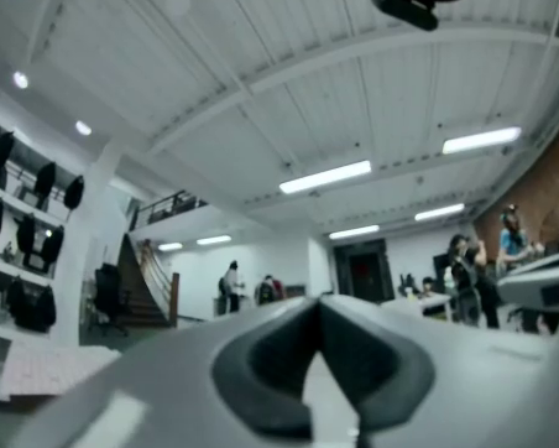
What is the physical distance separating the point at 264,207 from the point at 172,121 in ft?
6.970

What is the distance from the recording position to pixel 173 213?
5.380 meters

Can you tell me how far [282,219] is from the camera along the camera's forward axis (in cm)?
455.4

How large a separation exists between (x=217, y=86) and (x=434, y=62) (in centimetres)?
213.0

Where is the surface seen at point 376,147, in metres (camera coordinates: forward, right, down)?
(2.176, 1.305, -1.039)

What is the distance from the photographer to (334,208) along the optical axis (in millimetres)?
3992

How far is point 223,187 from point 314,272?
8.797 ft

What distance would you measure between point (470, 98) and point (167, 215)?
7.199m

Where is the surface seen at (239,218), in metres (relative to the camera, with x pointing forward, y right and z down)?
(3.956, -0.848, -0.111)

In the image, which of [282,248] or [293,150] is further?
[282,248]

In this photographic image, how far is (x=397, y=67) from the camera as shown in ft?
3.747

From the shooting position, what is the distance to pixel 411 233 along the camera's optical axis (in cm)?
490.1

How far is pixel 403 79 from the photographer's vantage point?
124.0cm

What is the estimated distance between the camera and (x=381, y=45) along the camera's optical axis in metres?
0.870

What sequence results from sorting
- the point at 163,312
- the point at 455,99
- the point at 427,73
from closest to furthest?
1. the point at 427,73
2. the point at 455,99
3. the point at 163,312

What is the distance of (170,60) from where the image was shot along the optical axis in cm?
123.3

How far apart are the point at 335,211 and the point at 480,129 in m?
3.201

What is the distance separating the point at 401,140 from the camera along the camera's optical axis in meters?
1.999

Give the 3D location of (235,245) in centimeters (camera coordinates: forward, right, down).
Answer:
(492.7, -115.0, 56.9)

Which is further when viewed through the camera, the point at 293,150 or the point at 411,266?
the point at 411,266

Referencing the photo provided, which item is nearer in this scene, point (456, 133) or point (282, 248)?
point (456, 133)

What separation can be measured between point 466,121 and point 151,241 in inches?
318.63

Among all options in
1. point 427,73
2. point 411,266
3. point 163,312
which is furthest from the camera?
point 411,266
